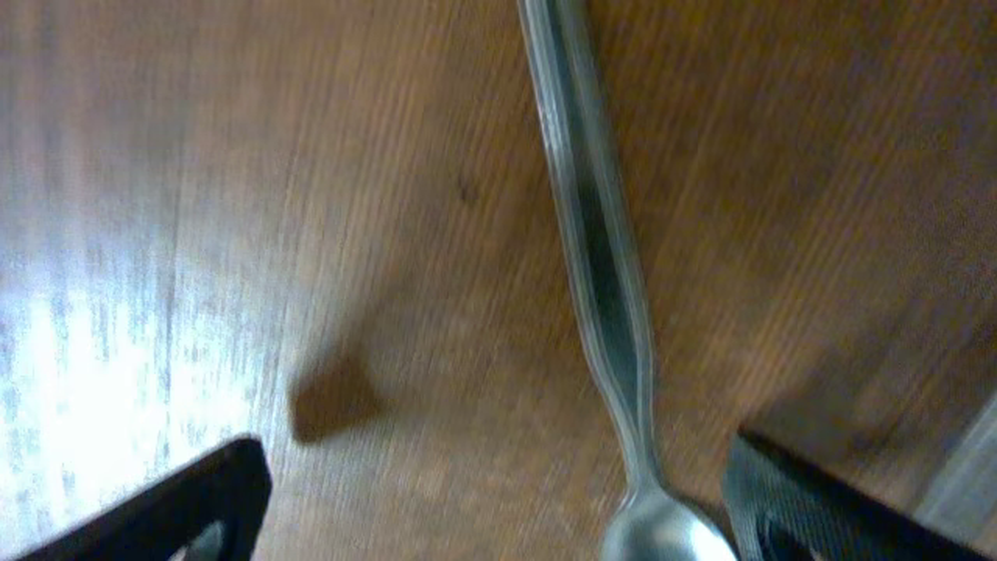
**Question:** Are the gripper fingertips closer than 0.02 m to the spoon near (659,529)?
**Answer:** nope

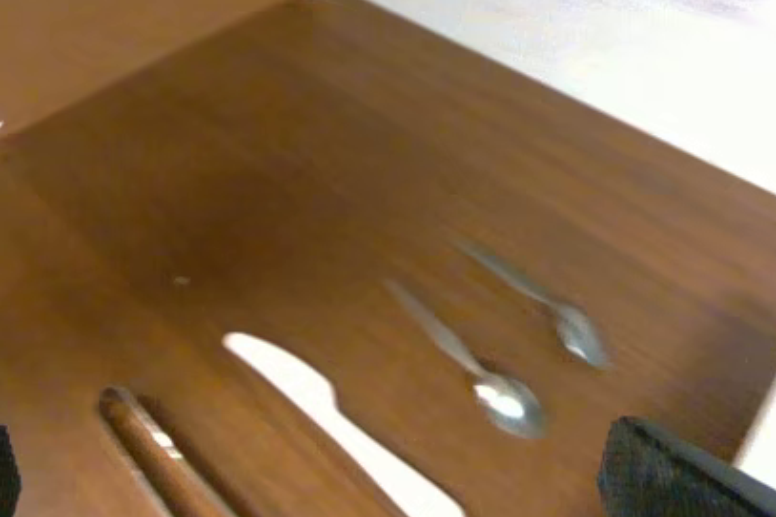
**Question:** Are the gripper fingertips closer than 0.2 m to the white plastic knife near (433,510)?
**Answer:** nope

